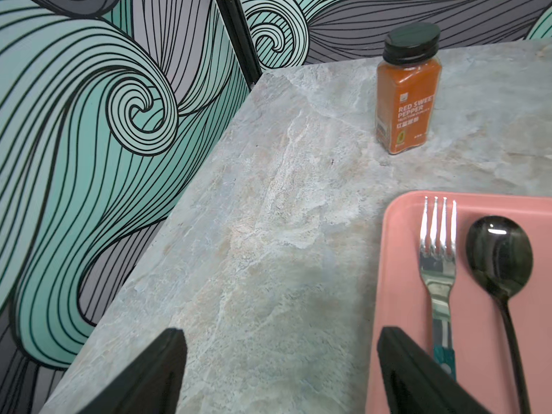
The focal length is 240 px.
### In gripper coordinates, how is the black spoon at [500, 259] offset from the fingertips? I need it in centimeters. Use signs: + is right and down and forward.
(+15.0, +2.2, +6.9)

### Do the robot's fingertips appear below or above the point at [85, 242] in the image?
below

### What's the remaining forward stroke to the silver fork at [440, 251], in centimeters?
9.2

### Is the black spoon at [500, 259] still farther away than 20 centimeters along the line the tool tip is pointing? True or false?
false

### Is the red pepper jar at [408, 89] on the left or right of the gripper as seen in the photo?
right

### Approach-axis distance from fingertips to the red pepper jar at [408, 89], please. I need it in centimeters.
16.9

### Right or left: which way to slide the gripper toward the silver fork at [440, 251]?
right

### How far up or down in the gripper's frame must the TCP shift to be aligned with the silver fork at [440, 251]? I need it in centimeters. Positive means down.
+3.3

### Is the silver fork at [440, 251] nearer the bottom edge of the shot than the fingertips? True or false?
false

